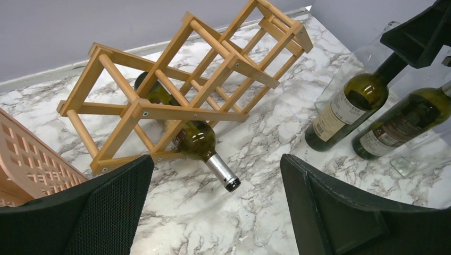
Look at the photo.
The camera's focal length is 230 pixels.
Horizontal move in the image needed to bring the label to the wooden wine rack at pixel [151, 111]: left.
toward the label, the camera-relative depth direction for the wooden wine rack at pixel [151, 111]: farther
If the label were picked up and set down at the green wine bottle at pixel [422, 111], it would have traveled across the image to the right.
